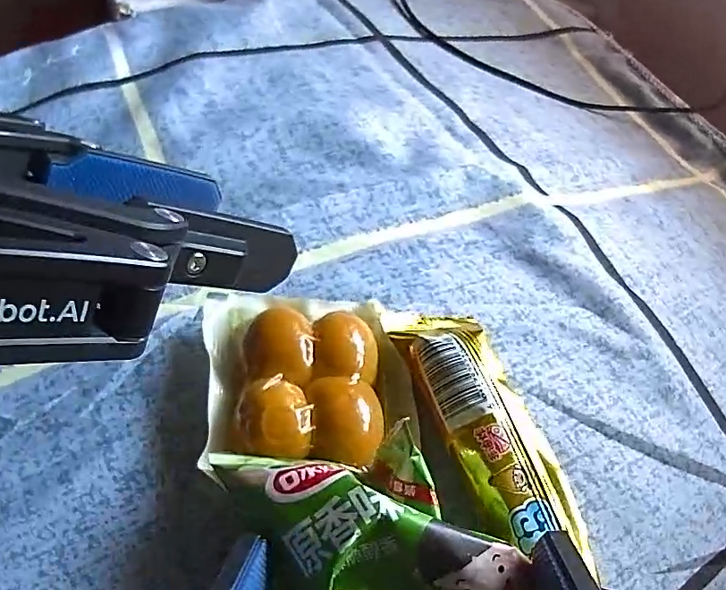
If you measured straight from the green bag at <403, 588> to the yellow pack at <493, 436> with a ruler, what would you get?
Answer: Around 5.3 centimeters.
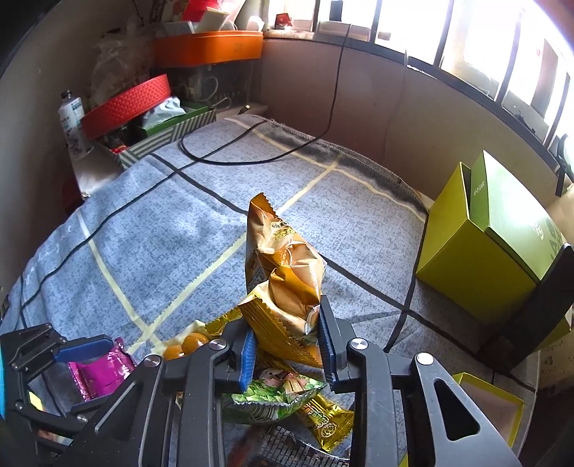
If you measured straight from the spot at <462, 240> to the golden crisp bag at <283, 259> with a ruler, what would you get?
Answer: Around 16.6 centimeters.
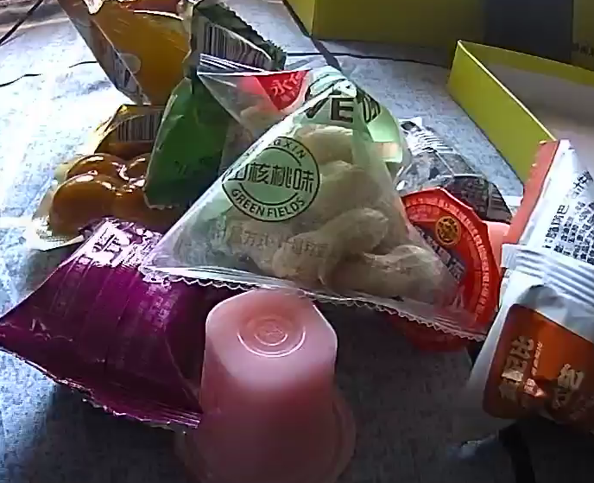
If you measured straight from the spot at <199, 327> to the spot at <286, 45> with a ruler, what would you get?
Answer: Around 27.5 centimeters.
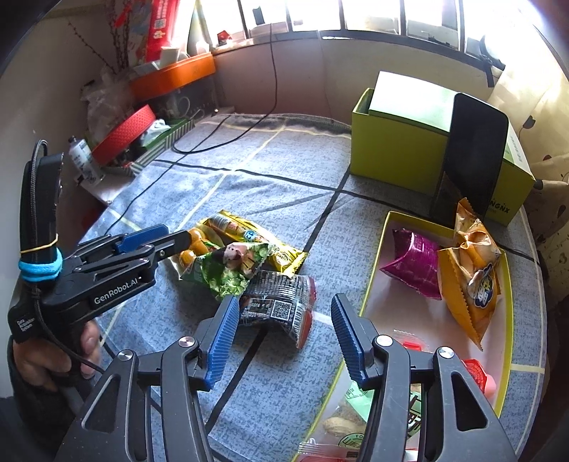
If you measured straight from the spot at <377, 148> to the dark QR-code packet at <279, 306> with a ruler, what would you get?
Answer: Around 22.0 centimeters.
